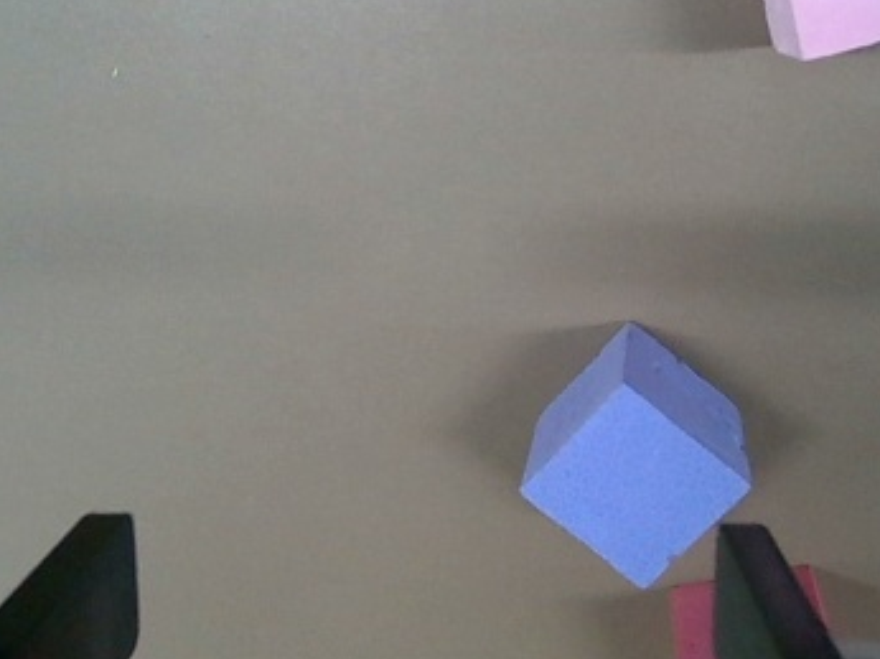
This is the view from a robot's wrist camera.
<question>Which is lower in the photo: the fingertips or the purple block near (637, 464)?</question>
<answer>the fingertips</answer>
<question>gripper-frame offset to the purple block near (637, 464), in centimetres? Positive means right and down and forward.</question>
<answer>[6.2, 4.6, 18.0]</answer>
